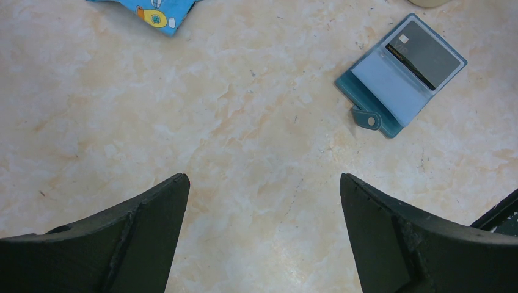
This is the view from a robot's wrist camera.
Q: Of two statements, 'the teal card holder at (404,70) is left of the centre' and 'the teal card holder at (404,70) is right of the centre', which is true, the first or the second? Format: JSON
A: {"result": "the second"}
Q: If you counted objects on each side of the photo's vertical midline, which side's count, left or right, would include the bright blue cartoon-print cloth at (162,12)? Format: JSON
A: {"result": "left"}
